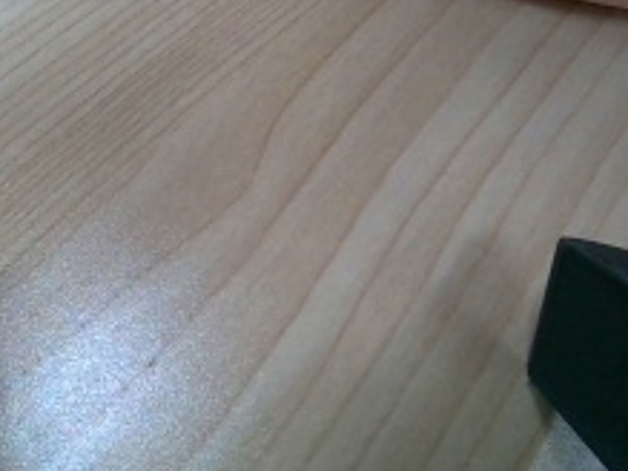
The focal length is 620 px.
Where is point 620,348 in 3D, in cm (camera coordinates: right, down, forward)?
(3.6, 1.4, 8.1)

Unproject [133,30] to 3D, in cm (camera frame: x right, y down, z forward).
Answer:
(-3.8, -4.3, 12.7)

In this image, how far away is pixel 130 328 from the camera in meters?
0.10

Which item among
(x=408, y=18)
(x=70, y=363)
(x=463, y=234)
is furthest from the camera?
(x=408, y=18)

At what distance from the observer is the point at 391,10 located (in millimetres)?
142

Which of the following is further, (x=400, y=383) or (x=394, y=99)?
(x=394, y=99)

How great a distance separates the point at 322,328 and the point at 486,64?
0.07 meters

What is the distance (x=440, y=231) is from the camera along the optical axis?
119 millimetres

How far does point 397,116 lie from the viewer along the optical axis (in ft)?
0.42

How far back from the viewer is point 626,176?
0.13 meters

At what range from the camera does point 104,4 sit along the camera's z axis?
129mm

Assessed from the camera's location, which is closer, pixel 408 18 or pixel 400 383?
pixel 400 383

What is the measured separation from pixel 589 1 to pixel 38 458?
14.6 centimetres

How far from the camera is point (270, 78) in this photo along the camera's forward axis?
0.418 ft

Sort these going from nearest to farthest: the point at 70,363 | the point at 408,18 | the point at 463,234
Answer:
1. the point at 70,363
2. the point at 463,234
3. the point at 408,18

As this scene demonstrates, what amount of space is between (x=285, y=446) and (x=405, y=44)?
0.284ft

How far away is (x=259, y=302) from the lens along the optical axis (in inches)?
4.15

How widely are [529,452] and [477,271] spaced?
0.03 meters

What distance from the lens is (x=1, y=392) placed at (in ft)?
0.30

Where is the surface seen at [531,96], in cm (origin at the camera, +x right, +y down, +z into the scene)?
(4.3, -2.8, 13.7)

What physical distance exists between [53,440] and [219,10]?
0.305 ft

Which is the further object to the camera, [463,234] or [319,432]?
[463,234]

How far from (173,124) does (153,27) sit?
0.082ft
